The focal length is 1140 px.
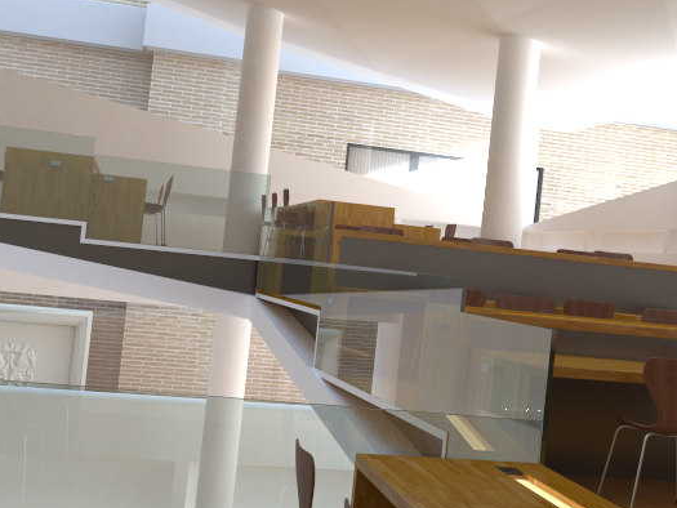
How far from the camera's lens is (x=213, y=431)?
4470 mm

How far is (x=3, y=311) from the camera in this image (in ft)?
49.4

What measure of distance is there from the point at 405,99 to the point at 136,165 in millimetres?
6095

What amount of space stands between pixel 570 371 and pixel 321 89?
36.7 ft

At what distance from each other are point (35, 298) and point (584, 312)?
9.06 meters

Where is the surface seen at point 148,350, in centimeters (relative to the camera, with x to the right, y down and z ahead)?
(-247, 126, 1538)

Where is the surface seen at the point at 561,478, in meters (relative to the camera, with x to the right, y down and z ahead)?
(0.84, 0.85, 4.25)

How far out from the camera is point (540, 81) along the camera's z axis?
1350 centimetres

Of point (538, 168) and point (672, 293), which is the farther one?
point (538, 168)

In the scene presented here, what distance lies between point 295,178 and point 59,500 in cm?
1120

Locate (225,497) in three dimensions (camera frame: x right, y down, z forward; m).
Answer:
(-0.43, 0.94, 4.48)

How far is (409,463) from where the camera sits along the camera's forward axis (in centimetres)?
431

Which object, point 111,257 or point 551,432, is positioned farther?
point 111,257

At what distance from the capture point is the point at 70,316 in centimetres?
1520

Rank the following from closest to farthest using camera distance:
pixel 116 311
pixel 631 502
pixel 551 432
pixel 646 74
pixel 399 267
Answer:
pixel 631 502, pixel 551 432, pixel 399 267, pixel 646 74, pixel 116 311

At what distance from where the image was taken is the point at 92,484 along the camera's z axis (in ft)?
14.5

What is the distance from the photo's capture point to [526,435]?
459cm

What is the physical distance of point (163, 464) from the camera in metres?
4.45

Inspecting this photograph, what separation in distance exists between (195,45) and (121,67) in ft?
3.26

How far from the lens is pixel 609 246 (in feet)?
44.8

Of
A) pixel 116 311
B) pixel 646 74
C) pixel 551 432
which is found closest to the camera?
pixel 551 432

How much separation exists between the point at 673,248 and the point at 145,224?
533 cm

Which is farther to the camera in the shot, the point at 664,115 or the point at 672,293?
the point at 664,115
